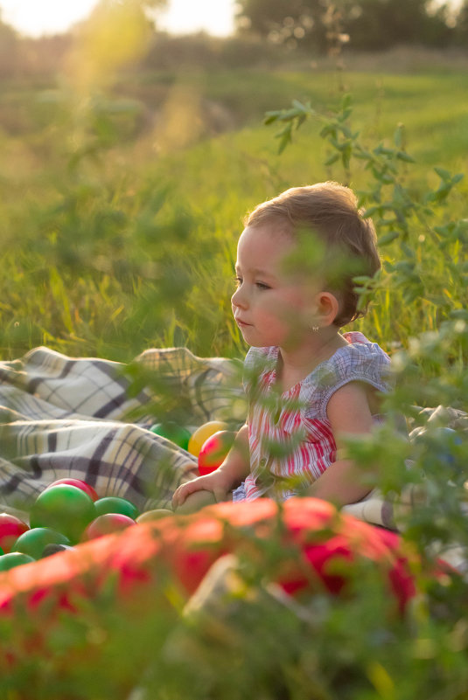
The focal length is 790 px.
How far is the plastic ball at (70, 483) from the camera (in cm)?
235.5
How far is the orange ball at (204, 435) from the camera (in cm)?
268.8
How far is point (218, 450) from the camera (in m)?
2.383
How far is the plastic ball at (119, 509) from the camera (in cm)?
222.5
